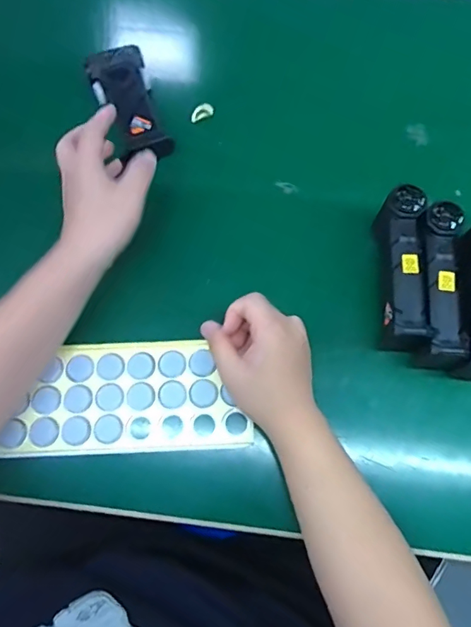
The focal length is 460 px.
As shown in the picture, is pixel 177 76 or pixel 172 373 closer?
pixel 172 373

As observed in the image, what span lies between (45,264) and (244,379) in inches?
8.05

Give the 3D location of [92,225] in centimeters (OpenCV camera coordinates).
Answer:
(-13.2, -8.1, 42.3)

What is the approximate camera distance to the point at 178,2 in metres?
0.928

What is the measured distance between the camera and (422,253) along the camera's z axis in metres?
0.440

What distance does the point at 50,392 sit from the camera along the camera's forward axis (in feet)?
1.520

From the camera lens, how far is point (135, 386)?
462 millimetres

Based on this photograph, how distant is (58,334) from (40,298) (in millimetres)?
47

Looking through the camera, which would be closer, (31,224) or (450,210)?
(450,210)

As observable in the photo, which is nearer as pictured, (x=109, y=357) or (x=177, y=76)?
(x=109, y=357)

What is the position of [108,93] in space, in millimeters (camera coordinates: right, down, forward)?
(-152, -263, 547)

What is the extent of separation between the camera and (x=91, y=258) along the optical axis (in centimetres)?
42.6

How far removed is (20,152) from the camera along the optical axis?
0.641 metres

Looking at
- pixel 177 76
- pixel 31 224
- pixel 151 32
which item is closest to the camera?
pixel 31 224

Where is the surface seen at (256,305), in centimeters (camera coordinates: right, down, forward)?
(1.9, -0.7, 42.0)

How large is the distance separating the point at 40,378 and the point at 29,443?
0.062m

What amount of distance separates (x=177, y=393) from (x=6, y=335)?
0.166 meters

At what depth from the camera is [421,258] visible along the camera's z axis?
438 mm

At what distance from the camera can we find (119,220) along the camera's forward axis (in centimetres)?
43.1

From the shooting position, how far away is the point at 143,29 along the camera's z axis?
3.210ft

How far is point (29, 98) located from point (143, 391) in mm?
426

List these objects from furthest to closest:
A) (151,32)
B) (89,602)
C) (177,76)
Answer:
(177,76) > (151,32) > (89,602)

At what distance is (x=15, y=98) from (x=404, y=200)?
498 millimetres
